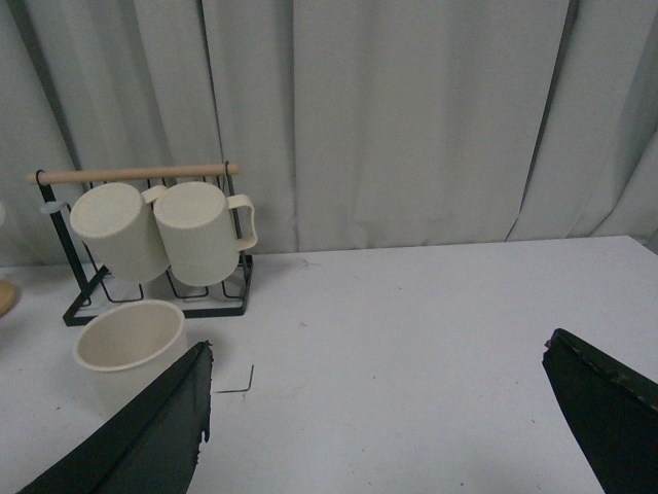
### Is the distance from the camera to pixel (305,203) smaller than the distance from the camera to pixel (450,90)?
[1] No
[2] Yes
1

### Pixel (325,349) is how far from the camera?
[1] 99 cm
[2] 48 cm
2

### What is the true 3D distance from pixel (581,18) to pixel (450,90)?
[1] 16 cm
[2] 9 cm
1

